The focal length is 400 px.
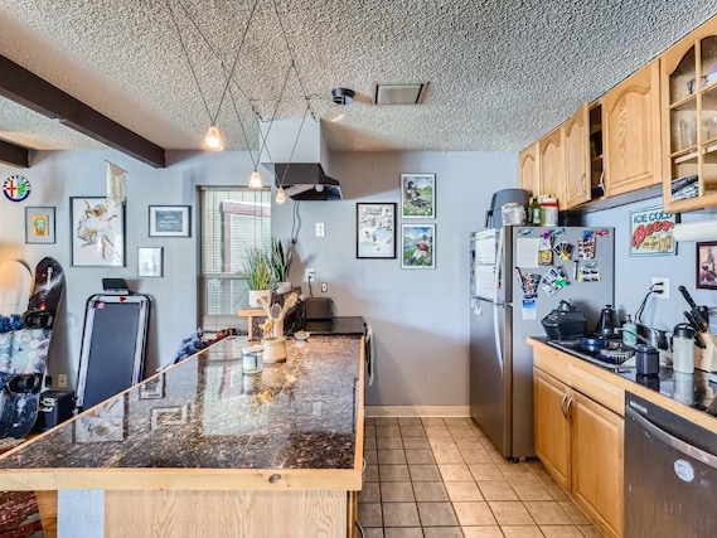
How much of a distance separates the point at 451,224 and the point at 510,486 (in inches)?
80.2

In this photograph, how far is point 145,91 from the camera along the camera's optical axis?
7.87 ft

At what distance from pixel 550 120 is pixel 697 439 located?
216cm

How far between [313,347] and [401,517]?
3.33ft

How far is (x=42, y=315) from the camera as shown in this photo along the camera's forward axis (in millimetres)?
3431

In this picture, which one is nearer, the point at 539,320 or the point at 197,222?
the point at 539,320

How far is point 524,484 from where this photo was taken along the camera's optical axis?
243 centimetres

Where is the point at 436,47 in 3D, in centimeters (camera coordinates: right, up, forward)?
(36, 102, 184)

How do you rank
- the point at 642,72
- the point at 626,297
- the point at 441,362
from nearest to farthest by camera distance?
the point at 642,72
the point at 626,297
the point at 441,362

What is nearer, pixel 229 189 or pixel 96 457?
pixel 96 457

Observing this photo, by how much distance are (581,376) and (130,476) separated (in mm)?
1992

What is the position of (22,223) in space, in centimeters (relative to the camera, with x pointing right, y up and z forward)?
(-299, 40, 369)

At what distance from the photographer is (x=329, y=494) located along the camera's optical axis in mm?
962

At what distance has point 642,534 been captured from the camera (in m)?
1.50

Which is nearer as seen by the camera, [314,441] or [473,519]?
[314,441]

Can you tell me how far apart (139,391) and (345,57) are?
1707mm

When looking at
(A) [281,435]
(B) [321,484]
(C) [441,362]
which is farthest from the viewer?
(C) [441,362]

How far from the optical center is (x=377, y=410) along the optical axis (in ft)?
11.6

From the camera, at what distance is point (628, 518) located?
5.24 ft

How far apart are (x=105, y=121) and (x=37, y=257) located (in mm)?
1674

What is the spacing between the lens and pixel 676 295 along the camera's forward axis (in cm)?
211

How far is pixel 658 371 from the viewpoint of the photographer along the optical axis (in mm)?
1688

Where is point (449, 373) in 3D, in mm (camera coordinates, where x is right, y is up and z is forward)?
(803, -921, 3516)
